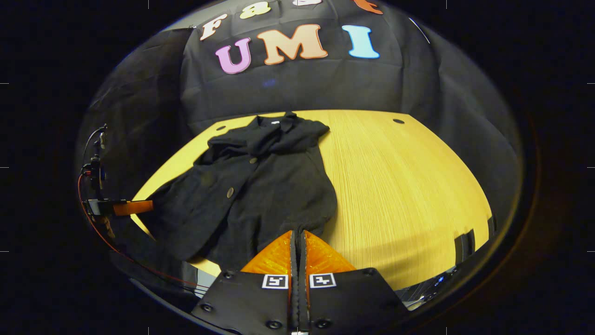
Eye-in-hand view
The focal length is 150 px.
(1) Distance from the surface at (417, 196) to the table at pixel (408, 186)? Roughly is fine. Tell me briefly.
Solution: It's about 3 cm.
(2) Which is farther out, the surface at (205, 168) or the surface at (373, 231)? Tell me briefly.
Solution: The surface at (205, 168).
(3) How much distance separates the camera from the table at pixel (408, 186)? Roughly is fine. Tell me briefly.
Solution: Maybe 25 cm.
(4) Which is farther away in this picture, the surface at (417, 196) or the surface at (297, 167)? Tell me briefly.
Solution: Probably the surface at (297, 167).
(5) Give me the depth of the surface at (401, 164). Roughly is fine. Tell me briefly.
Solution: I'd estimate 31 cm.
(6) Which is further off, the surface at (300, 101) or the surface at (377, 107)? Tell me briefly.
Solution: the surface at (300, 101)
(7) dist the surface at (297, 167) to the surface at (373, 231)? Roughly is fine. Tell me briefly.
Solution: Looks like 21 cm.
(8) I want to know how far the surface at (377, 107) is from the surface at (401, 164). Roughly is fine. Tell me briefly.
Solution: Straight line: 58 cm.
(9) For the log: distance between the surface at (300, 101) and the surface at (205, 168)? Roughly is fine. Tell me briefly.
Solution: Somewhere around 71 cm.
